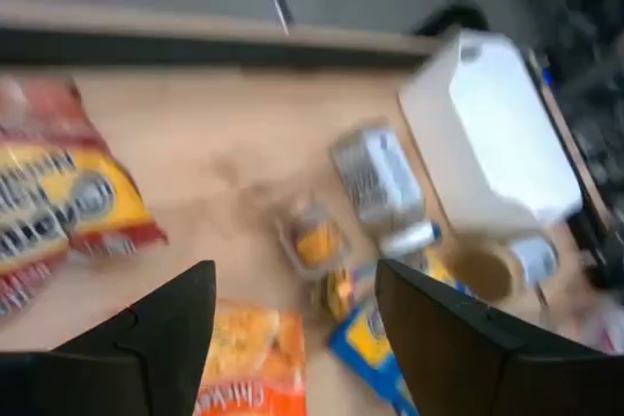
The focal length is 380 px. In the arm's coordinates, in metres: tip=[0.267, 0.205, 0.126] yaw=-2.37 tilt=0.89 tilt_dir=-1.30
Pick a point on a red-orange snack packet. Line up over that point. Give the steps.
Red-orange snack packet: pixel (254, 368)
Going straight down, the gripper lands at: (166, 323)
Error right in the image ≈ 0.043 m
Error up in the image ≈ -0.024 m
Image right, in the arm's axes = (cos(yaw), sin(yaw)) = (cos(-2.37), sin(-2.37)) = (-0.717, -0.697)
Image up, in the arm's axes = (-sin(yaw), cos(yaw)) = (0.697, -0.717)
Move = error right × image right + error up × image up = 0.043 × (-0.717, -0.697) + (-0.024) × (0.697, -0.717) = (-0.048, -0.013) m
Goal = tip + move = (0.267, 0.205) + (-0.048, -0.013) = (0.219, 0.192) m
Length of the move = √((-0.048)² + (-0.013)²) = 0.050 m
Already lined up (within 0.02 m)? 0.050 ≥ 0.02, so no
